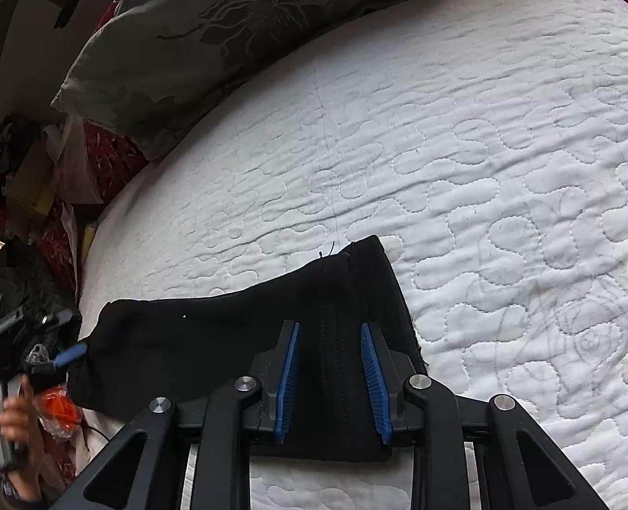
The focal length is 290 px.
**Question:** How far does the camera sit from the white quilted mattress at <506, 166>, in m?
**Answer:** About 0.112m

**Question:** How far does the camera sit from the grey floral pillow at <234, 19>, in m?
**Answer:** About 0.241m

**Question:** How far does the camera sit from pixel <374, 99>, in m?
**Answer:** About 0.175m

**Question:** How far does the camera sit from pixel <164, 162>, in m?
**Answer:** About 0.408m

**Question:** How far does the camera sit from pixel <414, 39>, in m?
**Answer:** About 0.175m

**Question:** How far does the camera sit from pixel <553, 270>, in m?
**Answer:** About 0.087m

